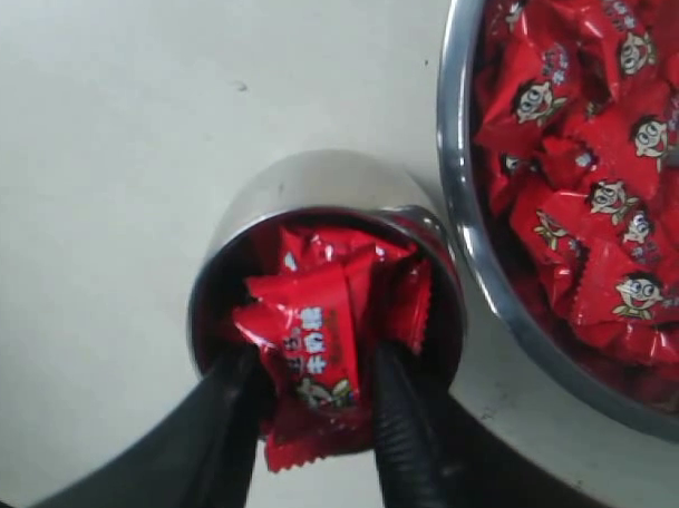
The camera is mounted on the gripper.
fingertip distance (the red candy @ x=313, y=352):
7 mm
